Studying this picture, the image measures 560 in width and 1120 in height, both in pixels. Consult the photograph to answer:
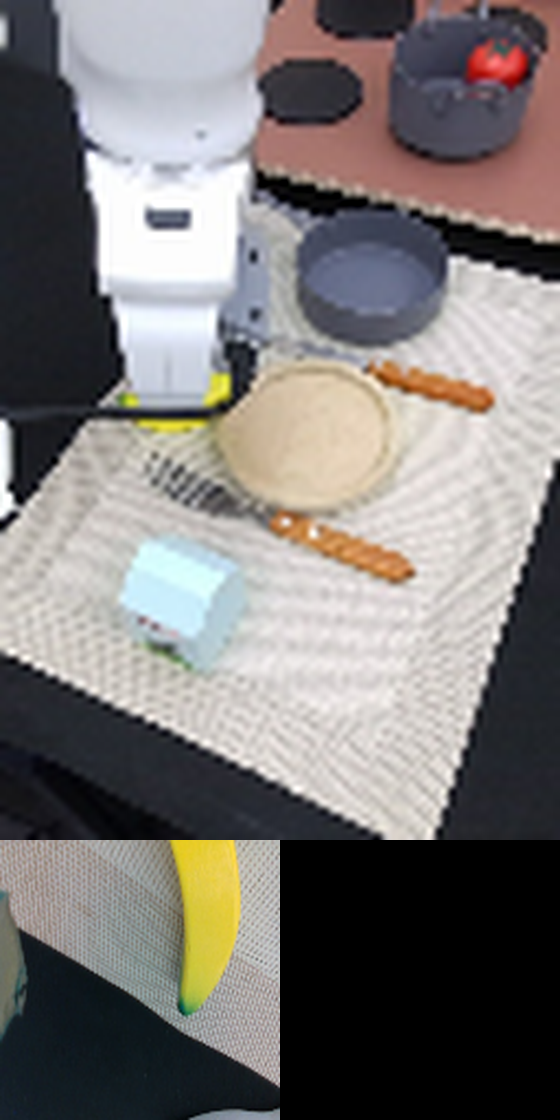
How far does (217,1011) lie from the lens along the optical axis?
0.149 metres

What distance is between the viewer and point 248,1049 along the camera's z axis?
6.11 inches

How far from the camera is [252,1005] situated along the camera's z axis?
0.148m

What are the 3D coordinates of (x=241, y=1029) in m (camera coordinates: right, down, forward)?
(0.058, 0.020, 0.152)

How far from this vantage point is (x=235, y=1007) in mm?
148

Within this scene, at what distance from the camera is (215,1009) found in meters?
0.149

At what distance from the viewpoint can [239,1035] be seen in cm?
15.3

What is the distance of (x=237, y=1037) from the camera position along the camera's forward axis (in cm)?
15.4

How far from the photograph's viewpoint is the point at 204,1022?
15.0cm

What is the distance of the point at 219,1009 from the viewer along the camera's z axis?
0.489 ft

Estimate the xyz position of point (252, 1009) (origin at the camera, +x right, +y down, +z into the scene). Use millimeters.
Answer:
(62, 11, 148)
